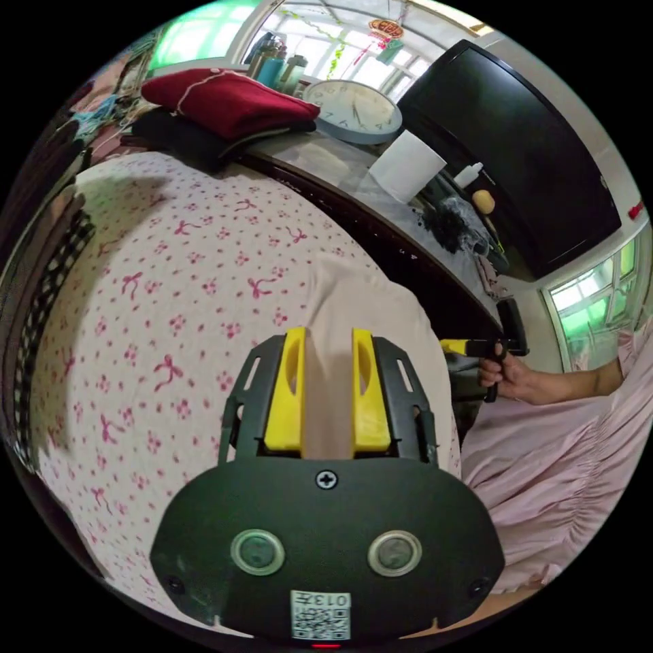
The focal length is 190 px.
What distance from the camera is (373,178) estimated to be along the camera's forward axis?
33.6 cm

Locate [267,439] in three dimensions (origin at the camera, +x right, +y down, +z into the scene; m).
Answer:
(-0.023, 0.039, 0.063)

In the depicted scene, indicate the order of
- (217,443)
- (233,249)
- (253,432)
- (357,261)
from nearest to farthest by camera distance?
(253,432) → (217,443) → (233,249) → (357,261)

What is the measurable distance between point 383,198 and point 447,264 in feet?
0.635

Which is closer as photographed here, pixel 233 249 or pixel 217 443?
pixel 217 443

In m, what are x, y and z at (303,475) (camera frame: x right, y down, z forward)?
(-0.008, 0.042, 0.047)

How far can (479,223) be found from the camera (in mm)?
398

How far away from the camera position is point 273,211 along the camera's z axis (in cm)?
22.7

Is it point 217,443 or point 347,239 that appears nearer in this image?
point 217,443

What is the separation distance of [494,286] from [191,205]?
739 millimetres

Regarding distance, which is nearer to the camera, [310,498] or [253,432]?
[310,498]

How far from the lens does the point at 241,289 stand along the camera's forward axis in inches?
7.01

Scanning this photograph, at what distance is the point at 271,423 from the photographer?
68mm

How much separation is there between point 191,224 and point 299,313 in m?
0.174

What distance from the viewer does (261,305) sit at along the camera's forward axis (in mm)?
183

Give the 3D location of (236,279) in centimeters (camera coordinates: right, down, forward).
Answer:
(-9.6, -5.4, 17.9)

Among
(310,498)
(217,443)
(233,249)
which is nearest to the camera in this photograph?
(310,498)

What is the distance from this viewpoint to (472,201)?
406 millimetres

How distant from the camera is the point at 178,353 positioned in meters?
0.136

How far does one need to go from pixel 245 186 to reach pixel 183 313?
21.7cm

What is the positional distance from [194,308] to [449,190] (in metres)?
0.651

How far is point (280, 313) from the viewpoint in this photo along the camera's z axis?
190mm

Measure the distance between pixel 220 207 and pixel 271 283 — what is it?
13.5 centimetres
